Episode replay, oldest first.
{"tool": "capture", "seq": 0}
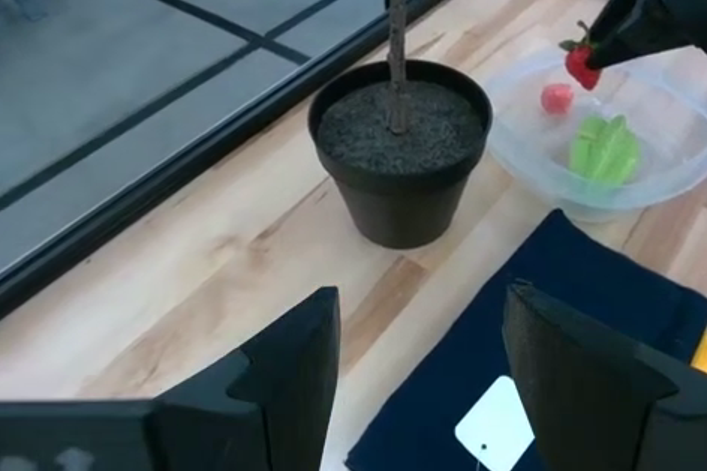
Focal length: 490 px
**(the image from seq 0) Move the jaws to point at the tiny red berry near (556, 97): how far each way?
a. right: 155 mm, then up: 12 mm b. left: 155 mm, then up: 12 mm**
a

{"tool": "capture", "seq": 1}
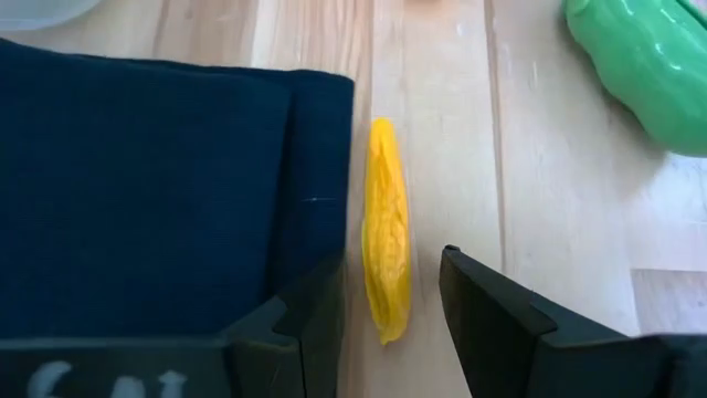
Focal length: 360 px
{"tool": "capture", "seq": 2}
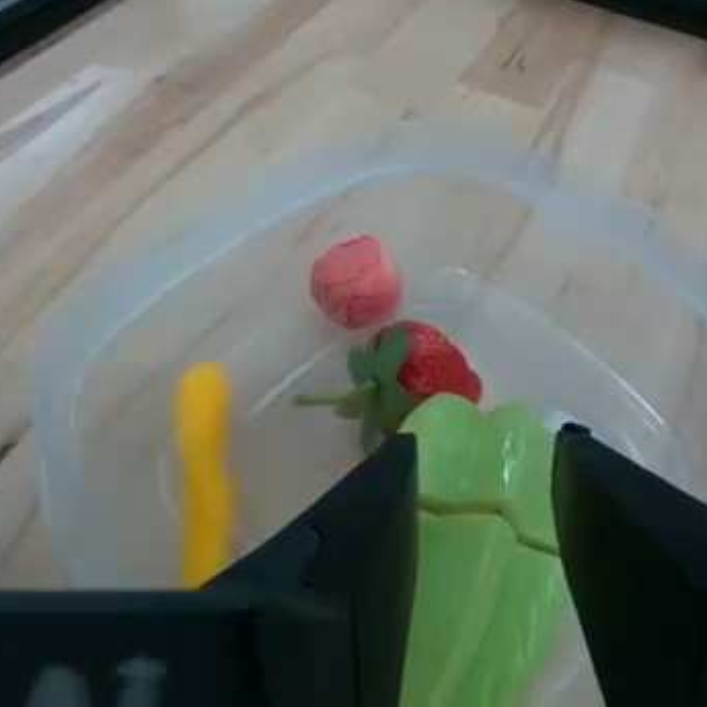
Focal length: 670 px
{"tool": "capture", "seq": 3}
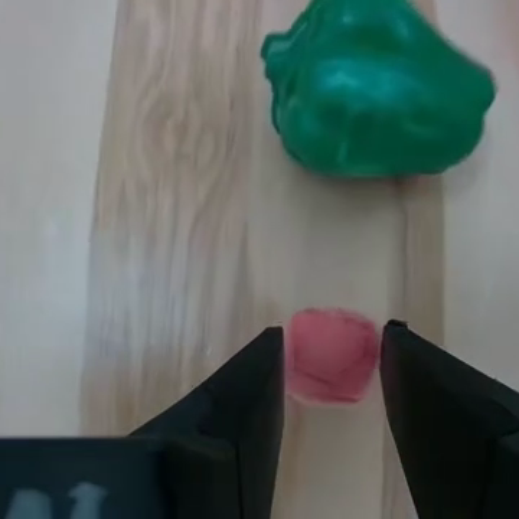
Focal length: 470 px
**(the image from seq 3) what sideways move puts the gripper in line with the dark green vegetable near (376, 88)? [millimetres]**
right: 10 mm

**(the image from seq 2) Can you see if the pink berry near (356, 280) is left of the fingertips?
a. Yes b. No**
a

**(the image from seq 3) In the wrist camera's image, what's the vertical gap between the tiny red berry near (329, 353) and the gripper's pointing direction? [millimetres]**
down: 11 mm

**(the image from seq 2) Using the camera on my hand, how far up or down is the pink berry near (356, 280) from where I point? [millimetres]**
up: 3 mm

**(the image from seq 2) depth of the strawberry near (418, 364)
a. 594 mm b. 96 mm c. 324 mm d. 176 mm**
d

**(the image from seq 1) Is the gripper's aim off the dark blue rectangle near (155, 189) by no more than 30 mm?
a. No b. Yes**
a

